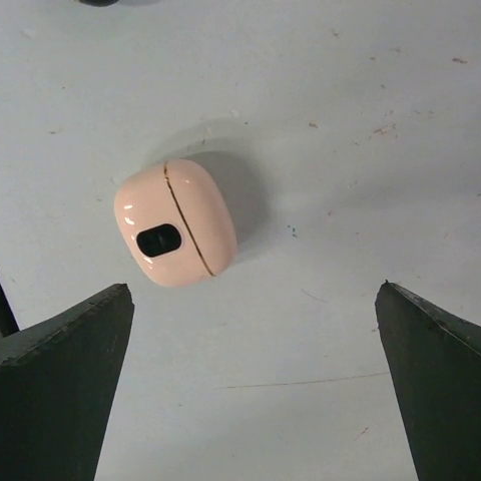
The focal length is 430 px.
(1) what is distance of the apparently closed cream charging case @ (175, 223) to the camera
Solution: approximately 173 millimetres
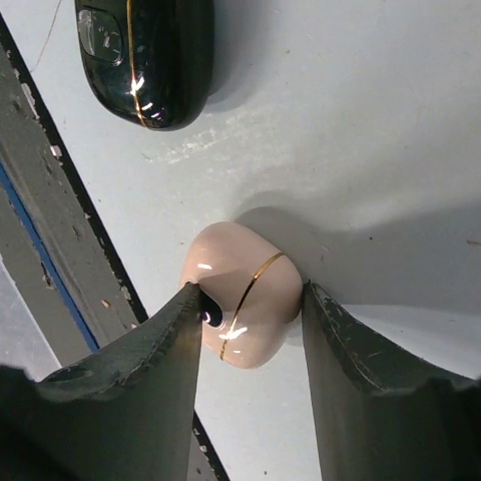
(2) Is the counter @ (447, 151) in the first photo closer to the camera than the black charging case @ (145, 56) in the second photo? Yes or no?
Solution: no
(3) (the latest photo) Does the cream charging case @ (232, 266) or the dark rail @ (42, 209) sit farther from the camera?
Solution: the dark rail
